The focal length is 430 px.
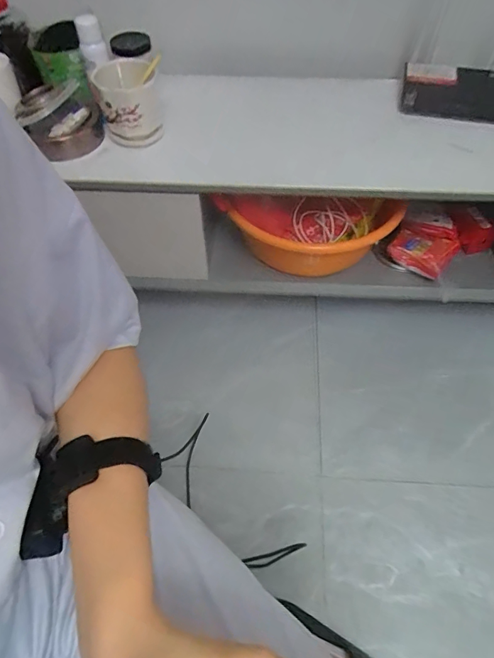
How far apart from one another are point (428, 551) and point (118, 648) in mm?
711

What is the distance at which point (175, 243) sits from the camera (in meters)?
0.833

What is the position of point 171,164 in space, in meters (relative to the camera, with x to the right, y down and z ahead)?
(-0.221, -0.483, 1.256)

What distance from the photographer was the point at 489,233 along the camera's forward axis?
3.033ft

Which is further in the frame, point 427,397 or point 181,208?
point 427,397

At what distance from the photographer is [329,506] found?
803 millimetres

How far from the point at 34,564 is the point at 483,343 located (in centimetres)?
93.6

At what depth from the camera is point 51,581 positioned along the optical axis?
0.318 metres

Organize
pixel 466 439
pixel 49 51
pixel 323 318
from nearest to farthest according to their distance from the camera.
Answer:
pixel 49 51 → pixel 466 439 → pixel 323 318

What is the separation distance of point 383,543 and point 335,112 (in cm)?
83.9

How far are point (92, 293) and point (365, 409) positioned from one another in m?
0.773

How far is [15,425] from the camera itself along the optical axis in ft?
0.864

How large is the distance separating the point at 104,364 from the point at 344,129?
2.531 ft

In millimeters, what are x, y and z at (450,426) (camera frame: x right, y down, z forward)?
(427, 205, 895)

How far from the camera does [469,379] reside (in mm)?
926

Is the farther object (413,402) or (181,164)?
(181,164)

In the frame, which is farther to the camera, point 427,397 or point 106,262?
point 427,397

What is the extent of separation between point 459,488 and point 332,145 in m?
0.765

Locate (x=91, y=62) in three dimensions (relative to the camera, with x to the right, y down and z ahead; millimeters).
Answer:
(-252, -433, 693)

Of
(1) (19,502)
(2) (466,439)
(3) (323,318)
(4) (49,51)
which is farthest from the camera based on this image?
(3) (323,318)

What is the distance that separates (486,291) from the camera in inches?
34.96

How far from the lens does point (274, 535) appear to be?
0.803 meters

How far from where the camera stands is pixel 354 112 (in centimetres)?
84.2
